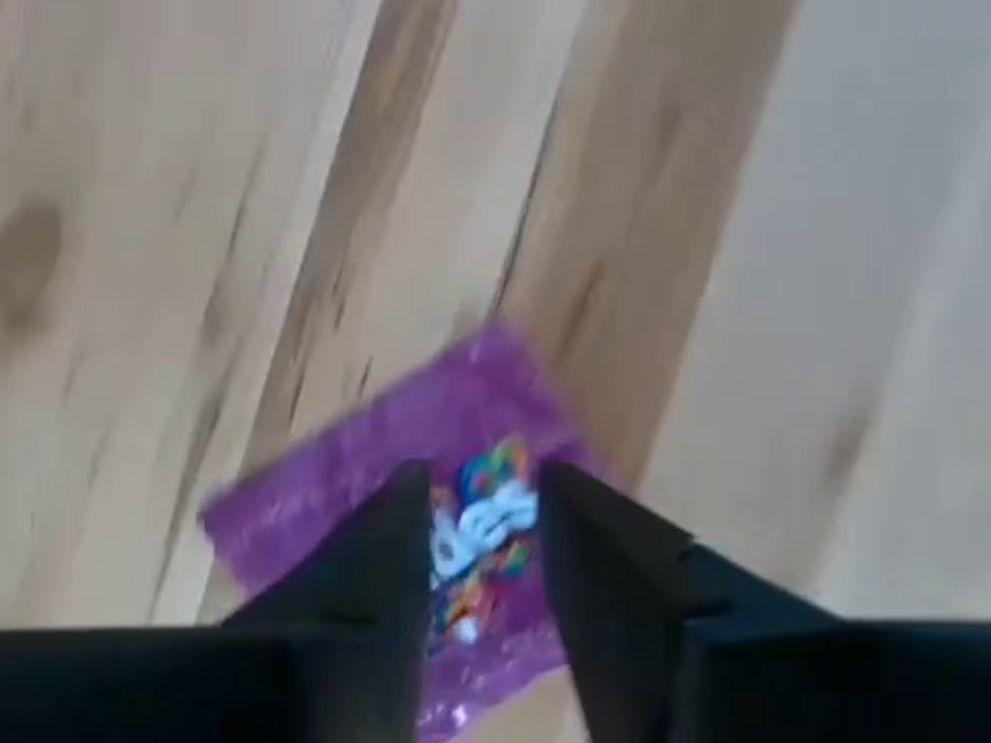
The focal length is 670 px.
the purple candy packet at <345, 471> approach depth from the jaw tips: 0.041m
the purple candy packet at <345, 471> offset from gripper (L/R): 0.031m left
